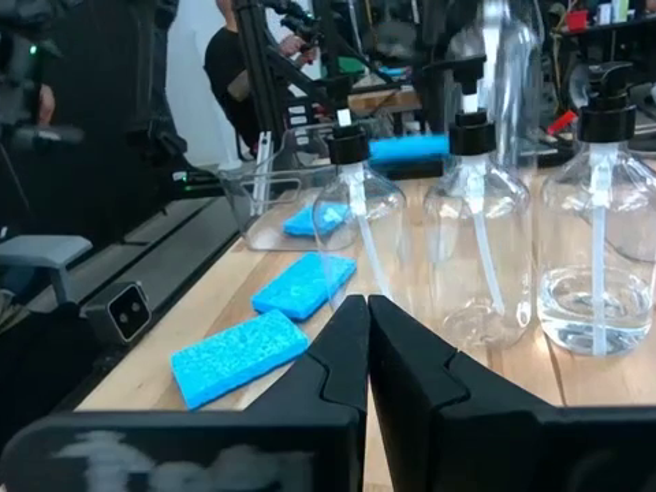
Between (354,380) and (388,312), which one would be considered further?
(388,312)

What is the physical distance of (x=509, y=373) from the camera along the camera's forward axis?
303mm

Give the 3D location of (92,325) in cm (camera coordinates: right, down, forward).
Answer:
(-22.1, 7.5, 41.8)

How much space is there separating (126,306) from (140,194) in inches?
110.55

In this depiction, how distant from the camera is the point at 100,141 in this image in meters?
2.645

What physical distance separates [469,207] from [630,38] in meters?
4.106

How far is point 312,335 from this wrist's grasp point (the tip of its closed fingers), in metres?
0.281

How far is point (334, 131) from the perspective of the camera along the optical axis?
308 millimetres

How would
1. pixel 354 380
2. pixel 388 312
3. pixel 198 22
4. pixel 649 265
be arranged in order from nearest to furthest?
pixel 354 380 → pixel 388 312 → pixel 649 265 → pixel 198 22

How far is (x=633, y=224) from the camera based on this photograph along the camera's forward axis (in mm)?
257

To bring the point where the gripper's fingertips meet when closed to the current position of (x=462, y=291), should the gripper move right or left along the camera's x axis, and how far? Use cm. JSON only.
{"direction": "right", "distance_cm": 7.7}

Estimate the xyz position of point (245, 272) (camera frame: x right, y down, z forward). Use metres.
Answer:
(-0.095, 0.031, 0.514)

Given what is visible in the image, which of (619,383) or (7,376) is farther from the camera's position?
(7,376)

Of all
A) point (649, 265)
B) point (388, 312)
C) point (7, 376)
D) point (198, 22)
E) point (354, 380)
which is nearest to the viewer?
point (354, 380)

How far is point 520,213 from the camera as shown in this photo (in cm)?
27.0

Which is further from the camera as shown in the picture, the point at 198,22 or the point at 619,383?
the point at 198,22

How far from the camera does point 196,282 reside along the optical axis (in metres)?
0.517

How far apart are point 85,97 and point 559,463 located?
2988 millimetres

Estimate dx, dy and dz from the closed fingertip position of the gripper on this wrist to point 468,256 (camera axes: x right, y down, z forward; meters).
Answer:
(0.076, -0.012, 0.168)

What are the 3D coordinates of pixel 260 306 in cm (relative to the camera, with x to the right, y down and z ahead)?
(-6.5, 5.8, 42.8)

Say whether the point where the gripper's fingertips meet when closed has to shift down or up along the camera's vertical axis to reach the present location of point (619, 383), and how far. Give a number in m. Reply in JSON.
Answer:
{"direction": "down", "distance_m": 0.068}

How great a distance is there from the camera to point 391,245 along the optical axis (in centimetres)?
30.8

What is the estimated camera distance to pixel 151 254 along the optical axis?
257.2cm

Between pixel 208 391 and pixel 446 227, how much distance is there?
0.208 meters

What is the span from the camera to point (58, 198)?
7.752 ft

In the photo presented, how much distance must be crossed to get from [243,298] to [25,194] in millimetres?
2234

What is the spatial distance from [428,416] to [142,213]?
3224 millimetres
